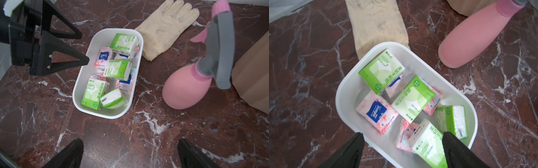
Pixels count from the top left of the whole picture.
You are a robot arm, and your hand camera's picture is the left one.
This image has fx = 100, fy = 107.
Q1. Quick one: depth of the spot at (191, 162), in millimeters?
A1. 78 mm

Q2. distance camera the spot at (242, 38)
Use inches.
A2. 12.6 in

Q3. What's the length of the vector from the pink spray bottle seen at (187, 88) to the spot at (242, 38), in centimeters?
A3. 30.3 cm

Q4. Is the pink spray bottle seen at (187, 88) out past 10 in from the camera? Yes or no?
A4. no

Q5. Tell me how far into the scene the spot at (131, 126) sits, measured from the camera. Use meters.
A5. 0.280 m

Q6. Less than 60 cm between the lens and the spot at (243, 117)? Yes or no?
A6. yes

